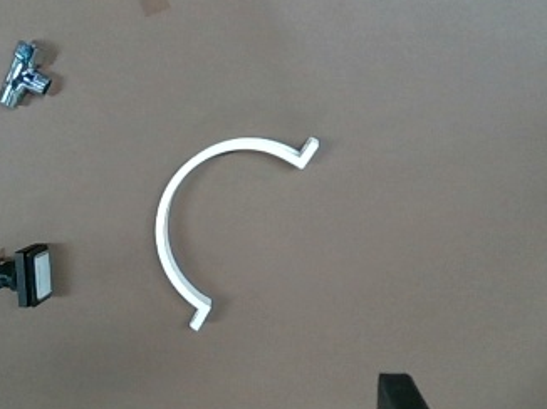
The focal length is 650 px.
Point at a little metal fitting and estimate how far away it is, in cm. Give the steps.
Position in the image: (26, 79)
Opposite edges: (9, 71), (50, 86)
Span in pixels = sqrt((50 - 9)**2 + (86 - 71)**2) = 44 px
Physical span ~ 3.7 cm
Depth = focal length * physical span / span in pixels = 650 * 3.7 / 44 = 54.7 cm
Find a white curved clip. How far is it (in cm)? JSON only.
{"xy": [297, 158], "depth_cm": 56.1}
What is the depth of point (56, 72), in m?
0.578
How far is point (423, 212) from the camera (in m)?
0.577
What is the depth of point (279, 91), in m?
0.573
